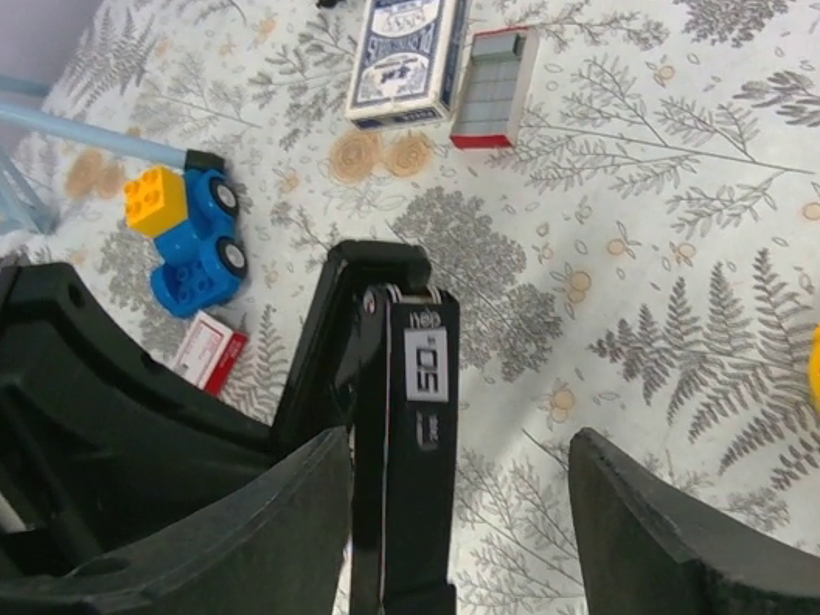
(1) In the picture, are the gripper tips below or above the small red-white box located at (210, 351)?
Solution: below
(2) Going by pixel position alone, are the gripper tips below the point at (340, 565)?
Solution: no
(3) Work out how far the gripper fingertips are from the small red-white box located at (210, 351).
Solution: 30.9 cm
